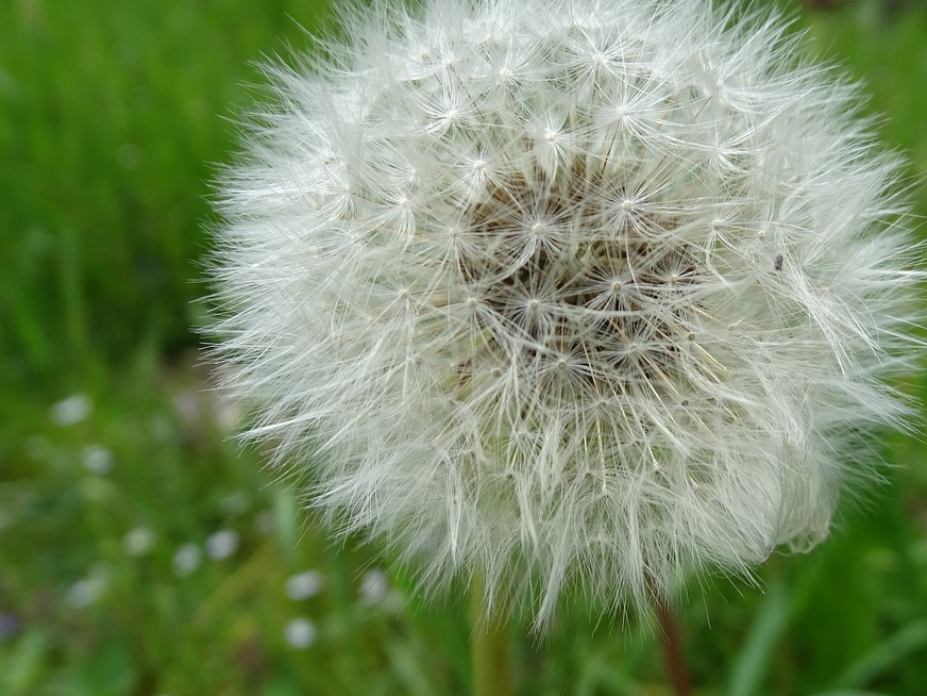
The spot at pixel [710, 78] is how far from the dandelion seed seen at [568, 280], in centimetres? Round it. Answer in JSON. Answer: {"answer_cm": 2}
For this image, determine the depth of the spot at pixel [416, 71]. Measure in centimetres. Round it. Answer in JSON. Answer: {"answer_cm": 9}
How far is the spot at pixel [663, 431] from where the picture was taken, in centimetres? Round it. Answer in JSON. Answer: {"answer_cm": 8}
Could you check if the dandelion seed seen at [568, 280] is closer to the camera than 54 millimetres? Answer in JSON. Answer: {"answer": false}
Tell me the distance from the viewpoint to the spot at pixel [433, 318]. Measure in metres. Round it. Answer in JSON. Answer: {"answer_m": 0.08}
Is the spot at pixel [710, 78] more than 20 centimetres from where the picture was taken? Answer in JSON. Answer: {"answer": false}
